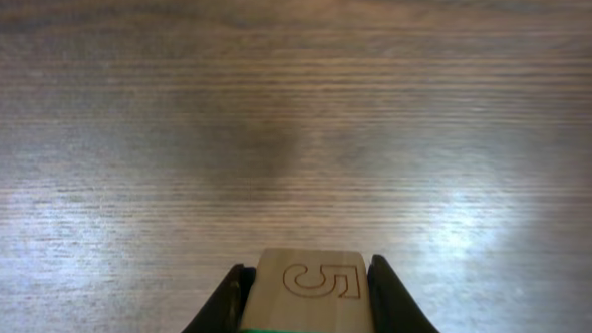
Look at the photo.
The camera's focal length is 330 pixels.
**How far is the spot at pixel (405, 209) from where the picture was taken (centimetres)?**
13.2 centimeters

**the depth at the spot at pixel (515, 281) (centimetres)?**
14.6 centimeters

**For this image, determine the depth of the spot at pixel (204, 193). [centimetres]**
13.0 centimeters

**which is nearer, the spot at pixel (214, 170) or the spot at pixel (545, 316)**
The spot at pixel (214, 170)

**For this image, determine the depth of the spot at pixel (350, 80). [centimetres]**
11.3 centimeters

**Please estimate how far the spot at pixel (214, 170) lies from the spot at pixel (515, 281). [centimetres]**
14.3 centimeters

